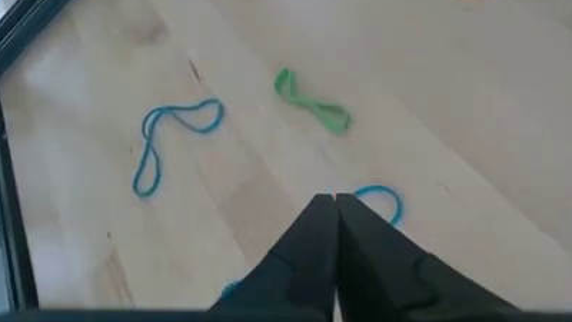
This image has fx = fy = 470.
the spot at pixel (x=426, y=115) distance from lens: 28.0 cm
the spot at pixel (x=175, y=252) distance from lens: 34.3 cm
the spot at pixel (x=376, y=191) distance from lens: 27.9 cm
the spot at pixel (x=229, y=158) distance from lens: 34.9 cm
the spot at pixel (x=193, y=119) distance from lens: 38.3 cm
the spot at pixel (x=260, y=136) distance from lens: 34.1 cm
